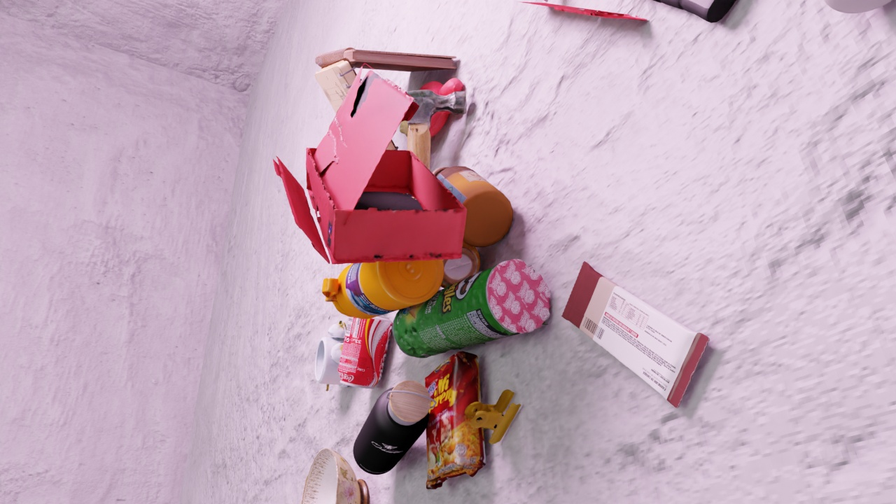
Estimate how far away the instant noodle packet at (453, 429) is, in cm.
69.4
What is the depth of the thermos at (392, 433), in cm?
72.6
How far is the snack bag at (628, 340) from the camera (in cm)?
51.0
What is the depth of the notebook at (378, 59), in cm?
100.9
